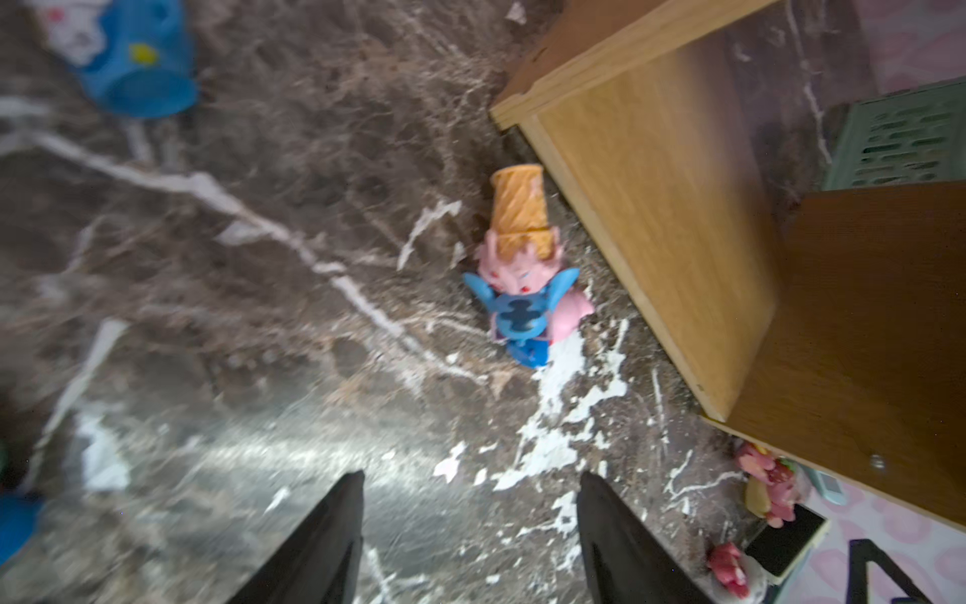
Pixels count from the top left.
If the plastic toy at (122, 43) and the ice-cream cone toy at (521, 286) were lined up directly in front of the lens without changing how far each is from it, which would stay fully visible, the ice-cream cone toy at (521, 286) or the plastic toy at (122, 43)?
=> the plastic toy
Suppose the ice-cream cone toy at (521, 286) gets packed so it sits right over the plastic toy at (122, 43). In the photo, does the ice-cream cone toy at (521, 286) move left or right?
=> left
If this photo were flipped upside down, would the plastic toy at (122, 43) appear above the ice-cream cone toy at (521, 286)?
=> no
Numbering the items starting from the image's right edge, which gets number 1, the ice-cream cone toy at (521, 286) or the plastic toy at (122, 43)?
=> the ice-cream cone toy
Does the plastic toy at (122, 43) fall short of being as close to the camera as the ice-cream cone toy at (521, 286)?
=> no
